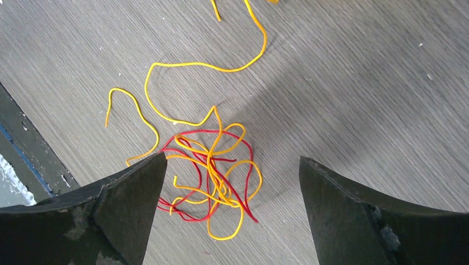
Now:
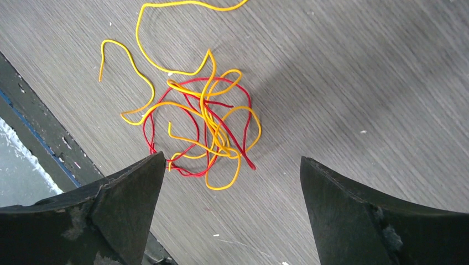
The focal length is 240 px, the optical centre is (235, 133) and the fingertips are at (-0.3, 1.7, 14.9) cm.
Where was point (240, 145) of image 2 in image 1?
[242, 197]
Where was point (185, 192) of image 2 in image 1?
[184, 235]
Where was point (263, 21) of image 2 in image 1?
[265, 83]
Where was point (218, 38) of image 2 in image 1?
[222, 95]
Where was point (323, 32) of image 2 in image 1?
[320, 96]
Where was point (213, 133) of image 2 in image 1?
[215, 182]
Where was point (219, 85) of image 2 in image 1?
[223, 137]
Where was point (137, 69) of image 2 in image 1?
[143, 116]
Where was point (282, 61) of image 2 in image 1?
[282, 119]
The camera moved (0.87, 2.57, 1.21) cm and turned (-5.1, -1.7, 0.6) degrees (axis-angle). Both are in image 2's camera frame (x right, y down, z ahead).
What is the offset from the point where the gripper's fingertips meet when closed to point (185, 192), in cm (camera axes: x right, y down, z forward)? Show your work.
Match in image 1: (184, 235)
Lens distortion: small
With the camera's turn undone = (184, 235) rotated by (5.1, 1.7, -0.6) degrees = (194, 211)
Parallax in y = 211 − 192 = 19 px
Pixels from centre = 211 − 133 = 78 px
Depth = (focal length × move down − pixels from centre × move ahead) / parallax = (240 × 2.57 − 78 × 1.21) / 19 = (616.8 − 94.38) / 19 = 522.42 / 19 = 27.5 cm
Right of the camera ≈ -5.9 cm
Down from the camera ≈ 6.9 cm
From the fingertips = (right, down, depth) − fingertips = (-5.9, 6.9, 27.5) − (-0.3, 1.7, 14.9) = (-5.6, 5.2, 12.6) cm
Between the fingers? no
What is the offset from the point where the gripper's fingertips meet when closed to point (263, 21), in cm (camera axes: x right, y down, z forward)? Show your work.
Match in image 1: (265, 83)
Lens distortion: small
With the camera's turn undone = (265, 83) rotated by (5.1, 1.7, -0.6) degrees = (272, 60)
Parallax in y = 60 − 21 = 39 px
Pixels from centre = 60 − 133 = -73 px
Depth = (focal length × move down − pixels from centre × move ahead) / parallax = (240 × 2.57 − (-73) × 1.21) / 39 = (616.8 − (-88.33)) / 39 = 705.13 / 39 = 18.1 cm
Right of the camera = (x − centre x) × depth / focal length = (263 − 235) × 18.1 / 240 = 2.1 cm
Down from the camera = (y − centre y) × depth / focal length = (21 − 133) × 18.1 / 240 = -8.4 cm
From the fingertips = (right, down, depth) − fingertips = (2.1, -8.4, 18.1) − (-0.3, 1.7, 14.9) = (2.4, -10.1, 3.2) cm
Between the fingers? no
